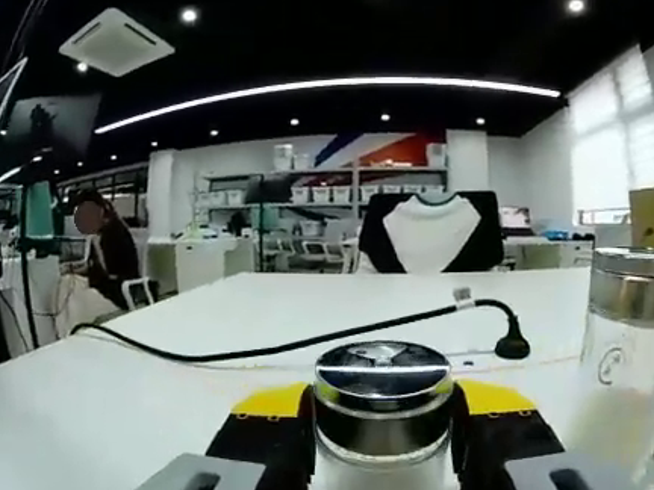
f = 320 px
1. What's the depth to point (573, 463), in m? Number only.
0.04
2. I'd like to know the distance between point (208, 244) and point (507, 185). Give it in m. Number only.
4.44
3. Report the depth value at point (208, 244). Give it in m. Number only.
3.16
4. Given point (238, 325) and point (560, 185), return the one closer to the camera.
point (238, 325)
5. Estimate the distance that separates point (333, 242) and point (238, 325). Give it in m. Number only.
4.05
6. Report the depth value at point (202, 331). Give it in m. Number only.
0.38
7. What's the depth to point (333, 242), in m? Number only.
4.46
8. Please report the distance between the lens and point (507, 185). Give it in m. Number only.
4.48
